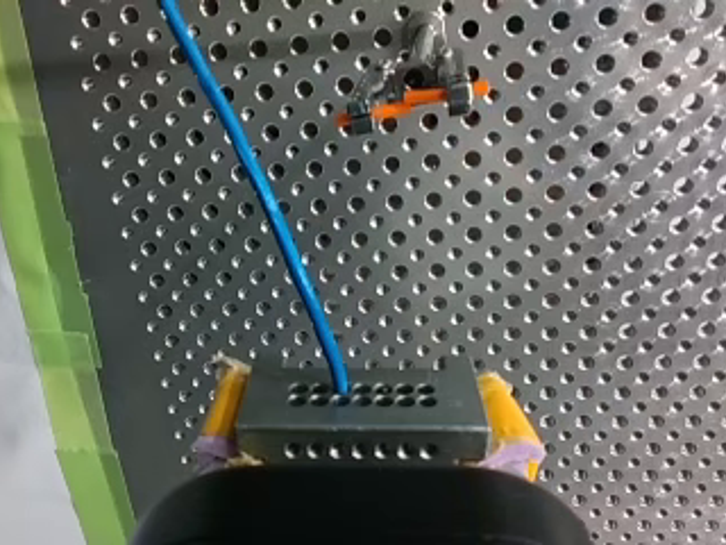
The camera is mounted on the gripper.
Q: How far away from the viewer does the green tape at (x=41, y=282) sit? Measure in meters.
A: Roughly 0.401 m
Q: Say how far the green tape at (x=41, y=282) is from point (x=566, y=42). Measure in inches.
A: Roughly 12.3 in
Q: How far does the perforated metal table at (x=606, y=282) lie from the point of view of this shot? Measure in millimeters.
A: Roughly 364 mm
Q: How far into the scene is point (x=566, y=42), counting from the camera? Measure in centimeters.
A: Roughly 31.5 cm
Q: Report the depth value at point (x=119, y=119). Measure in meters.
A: Roughly 0.353 m
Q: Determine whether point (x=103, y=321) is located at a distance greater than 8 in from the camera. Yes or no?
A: Yes
